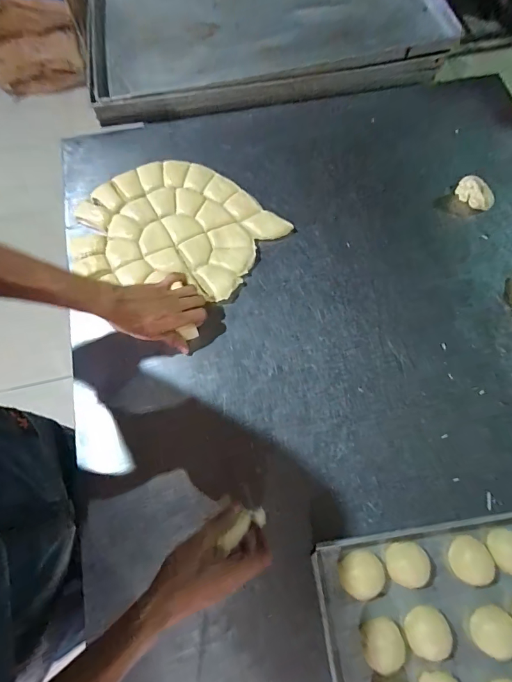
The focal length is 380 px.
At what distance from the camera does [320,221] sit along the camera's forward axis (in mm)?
667

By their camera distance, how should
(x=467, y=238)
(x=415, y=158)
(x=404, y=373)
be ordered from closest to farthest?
(x=404, y=373), (x=467, y=238), (x=415, y=158)

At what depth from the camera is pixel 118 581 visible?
0.48 metres

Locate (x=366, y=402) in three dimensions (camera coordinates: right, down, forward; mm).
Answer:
(164, 92, 558)

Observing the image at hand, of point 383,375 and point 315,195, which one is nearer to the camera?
point 383,375

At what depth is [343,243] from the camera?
0.65 meters

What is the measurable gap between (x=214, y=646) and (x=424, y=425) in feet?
1.30

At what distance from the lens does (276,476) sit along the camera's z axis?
20.74 inches

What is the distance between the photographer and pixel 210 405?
1.830 feet

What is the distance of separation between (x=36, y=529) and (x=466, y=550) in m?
0.52

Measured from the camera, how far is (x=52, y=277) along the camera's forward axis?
432 millimetres

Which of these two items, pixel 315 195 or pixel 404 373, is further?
pixel 315 195

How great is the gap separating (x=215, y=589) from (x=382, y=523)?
232mm

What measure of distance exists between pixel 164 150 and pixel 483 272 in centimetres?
59.1

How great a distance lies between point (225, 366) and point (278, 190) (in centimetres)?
33.7

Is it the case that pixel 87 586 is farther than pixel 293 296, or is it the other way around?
pixel 293 296

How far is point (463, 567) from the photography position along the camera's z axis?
463 millimetres

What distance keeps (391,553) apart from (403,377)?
237 millimetres

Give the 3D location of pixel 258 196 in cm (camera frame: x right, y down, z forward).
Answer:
(0.4, -25.8, 66.7)

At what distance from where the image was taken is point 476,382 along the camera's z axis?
560 mm

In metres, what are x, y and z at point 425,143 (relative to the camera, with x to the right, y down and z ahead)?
(0.323, -0.375, 0.714)

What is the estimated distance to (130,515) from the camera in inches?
19.88

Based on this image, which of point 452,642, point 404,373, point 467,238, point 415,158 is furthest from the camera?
point 415,158
